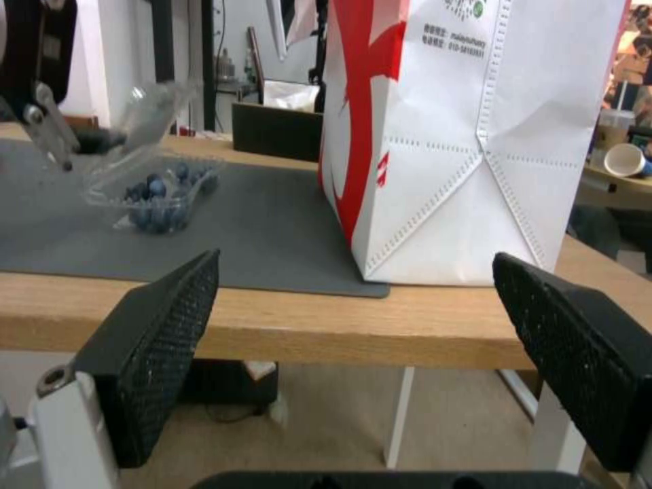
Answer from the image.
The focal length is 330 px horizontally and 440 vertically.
**Question:** I want to know how far point (161, 461) is from the camera. No need to be exact.
**Answer:** About 1026mm.

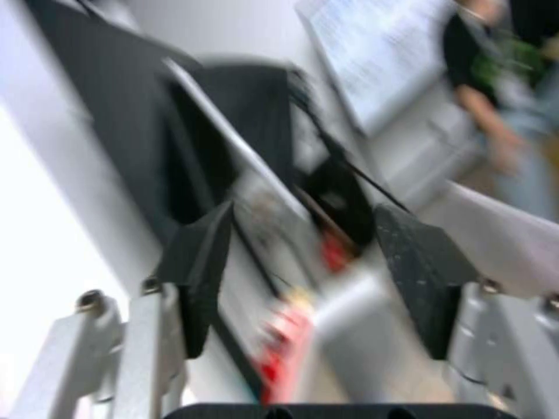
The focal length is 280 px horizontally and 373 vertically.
**Question:** I want to know how far point (110, 114) is from the camera. No need to be exact.
**Answer:** About 821mm.

